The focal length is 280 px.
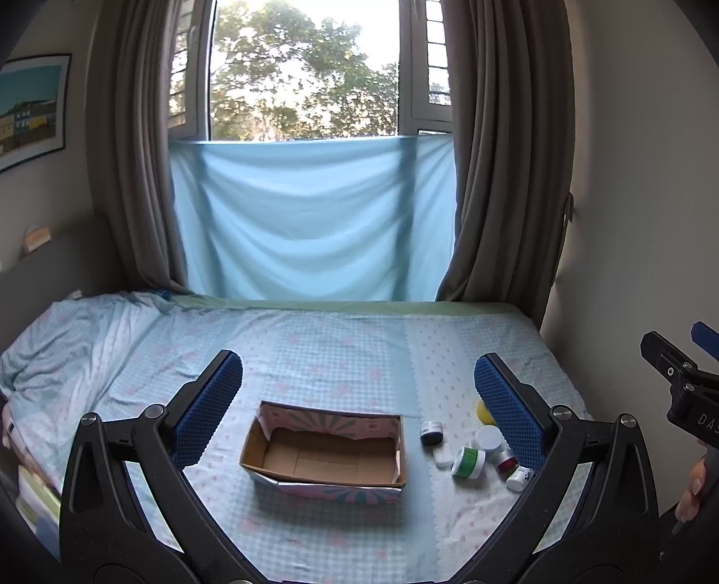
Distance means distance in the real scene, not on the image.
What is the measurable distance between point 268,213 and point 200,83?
0.72m

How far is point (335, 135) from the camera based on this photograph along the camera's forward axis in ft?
3.35

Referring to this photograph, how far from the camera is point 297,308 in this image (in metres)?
1.01

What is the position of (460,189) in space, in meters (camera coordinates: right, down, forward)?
(0.359, -0.308, 0.918)

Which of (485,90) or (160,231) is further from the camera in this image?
(160,231)

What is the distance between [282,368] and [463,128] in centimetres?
97.4

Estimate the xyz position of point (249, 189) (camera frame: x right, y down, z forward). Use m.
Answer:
(-0.479, -0.367, 1.080)

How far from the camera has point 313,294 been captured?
1298 millimetres

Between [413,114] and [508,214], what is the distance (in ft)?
1.74

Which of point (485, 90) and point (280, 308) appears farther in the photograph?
point (280, 308)

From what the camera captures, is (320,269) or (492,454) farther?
(320,269)

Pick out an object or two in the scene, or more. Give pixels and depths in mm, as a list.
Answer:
- green jar (467, 462): 439 mm
- dark jar (431, 433): 529 mm
- bed (342, 346): 847 mm
- open cardboard box (326, 453): 521 mm

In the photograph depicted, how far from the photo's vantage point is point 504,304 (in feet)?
3.36

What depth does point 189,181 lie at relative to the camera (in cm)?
105.3

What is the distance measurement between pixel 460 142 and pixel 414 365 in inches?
29.65

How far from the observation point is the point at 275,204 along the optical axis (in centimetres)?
110.9

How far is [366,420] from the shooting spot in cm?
53.0

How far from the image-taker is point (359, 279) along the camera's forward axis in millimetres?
1258
